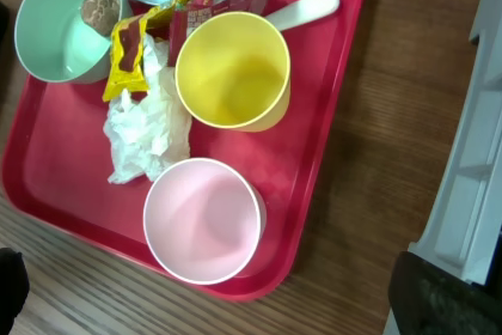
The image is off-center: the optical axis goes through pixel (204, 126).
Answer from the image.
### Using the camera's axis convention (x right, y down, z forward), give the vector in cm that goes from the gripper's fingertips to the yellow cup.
(2.3, -8.3, 20.4)

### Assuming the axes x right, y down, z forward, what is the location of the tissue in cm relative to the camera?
(-4.2, -0.3, 29.4)

